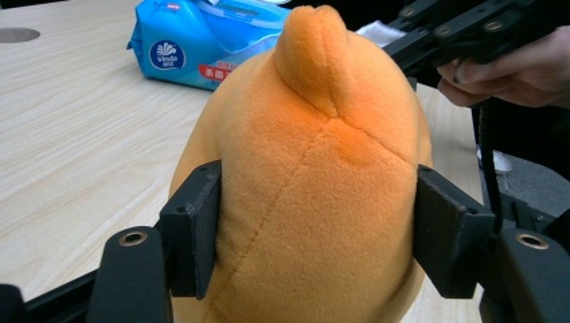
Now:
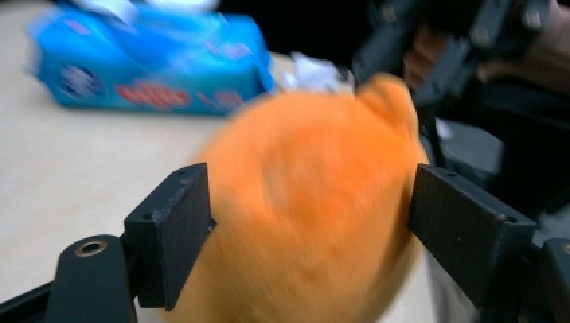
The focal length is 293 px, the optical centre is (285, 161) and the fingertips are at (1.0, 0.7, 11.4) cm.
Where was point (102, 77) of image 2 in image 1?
[188, 54]
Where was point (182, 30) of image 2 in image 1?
[260, 17]
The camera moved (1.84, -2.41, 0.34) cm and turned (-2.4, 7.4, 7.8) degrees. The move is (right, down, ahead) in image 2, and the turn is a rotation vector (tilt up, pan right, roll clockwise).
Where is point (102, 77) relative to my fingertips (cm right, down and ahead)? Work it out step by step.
Match in image 1: (188, 54)
Lens distortion: small
Corrected for the turn = (188, 54) rotated by (2.4, -7.4, -7.8) degrees = (126, 51)
Parallax in y = 51 − 77 = -26 px
Pixels from centre = 51 − 161 = -110 px
Depth = (focal length × move down − pixels from centre × move ahead) / parallax = (293 × (-2.41) − (-110) × 0.34) / (-26) = (-706.13 − (-37.4)) / (-26) = -668.73 / (-26) = 25.7 cm
Right of the camera ≈ -16.2 cm
Down from the camera ≈ -7.5 cm
From the fingertips = (right, down, depth) − fingertips = (-16.2, -7.5, 25.7) − (1.0, 0.7, 11.4) = (-17.2, -8.2, 14.3) cm
Between the fingers? no
